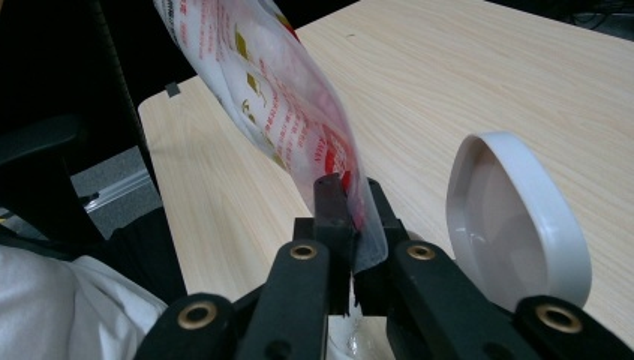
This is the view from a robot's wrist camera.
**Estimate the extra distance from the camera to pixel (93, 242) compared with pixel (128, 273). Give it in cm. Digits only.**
11.7

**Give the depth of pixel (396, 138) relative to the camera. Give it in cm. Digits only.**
38.0

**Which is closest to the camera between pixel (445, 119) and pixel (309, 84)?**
pixel (309, 84)

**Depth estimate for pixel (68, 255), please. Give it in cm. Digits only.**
41.4

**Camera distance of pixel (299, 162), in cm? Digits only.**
14.6

